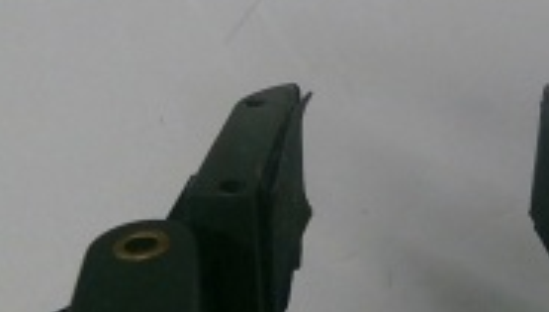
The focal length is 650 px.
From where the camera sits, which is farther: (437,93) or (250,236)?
(437,93)

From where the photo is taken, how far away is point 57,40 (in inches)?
8.23

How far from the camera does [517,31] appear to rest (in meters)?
0.156

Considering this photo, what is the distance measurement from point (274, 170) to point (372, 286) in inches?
2.57

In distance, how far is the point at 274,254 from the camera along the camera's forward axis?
0.078m

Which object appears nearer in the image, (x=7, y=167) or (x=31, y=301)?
(x=31, y=301)

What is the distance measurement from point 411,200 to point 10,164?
11.2cm

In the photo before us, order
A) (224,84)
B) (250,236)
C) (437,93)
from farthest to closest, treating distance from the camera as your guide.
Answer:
1. (224,84)
2. (437,93)
3. (250,236)

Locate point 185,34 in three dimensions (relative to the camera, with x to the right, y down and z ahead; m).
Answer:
(-0.025, -0.036, 0.193)

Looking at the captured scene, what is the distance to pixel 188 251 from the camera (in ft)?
0.236

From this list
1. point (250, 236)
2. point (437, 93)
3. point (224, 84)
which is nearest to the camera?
point (250, 236)

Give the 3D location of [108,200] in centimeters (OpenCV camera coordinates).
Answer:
(-4.1, 1.1, 17.3)

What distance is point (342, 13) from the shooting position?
17.8cm

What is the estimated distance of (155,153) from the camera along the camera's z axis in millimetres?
175

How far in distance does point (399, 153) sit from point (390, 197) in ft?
0.038

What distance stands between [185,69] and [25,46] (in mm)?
59

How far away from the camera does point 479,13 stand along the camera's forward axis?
0.534 feet

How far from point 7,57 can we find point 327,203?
4.71 inches

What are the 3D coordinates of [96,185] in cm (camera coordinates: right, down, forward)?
(-4.5, 0.7, 17.7)

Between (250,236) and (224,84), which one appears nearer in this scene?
(250,236)

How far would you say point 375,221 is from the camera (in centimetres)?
14.6

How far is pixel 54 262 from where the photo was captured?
0.170 metres

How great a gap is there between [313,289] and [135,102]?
77 millimetres
